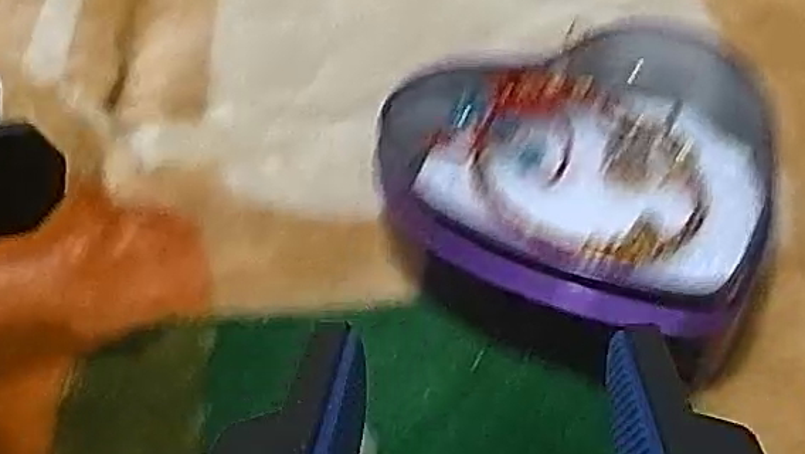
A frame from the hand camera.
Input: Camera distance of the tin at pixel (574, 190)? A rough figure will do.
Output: The depth is 0.22 m.
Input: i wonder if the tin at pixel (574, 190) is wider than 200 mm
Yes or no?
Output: No
